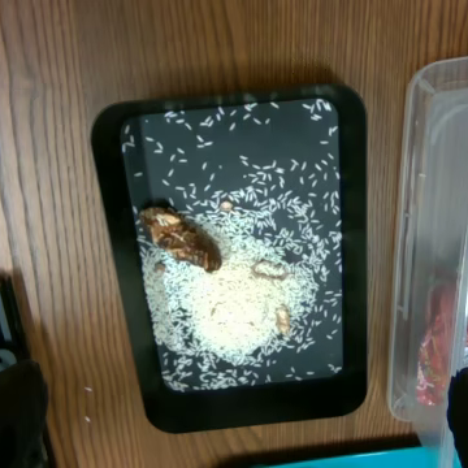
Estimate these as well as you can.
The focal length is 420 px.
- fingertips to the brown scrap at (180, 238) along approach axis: 22.1 centimeters.
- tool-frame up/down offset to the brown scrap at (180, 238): Down 7.4 centimeters.
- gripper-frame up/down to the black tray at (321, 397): Down 23.6 centimeters.
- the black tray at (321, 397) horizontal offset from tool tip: Right 6.7 centimeters.
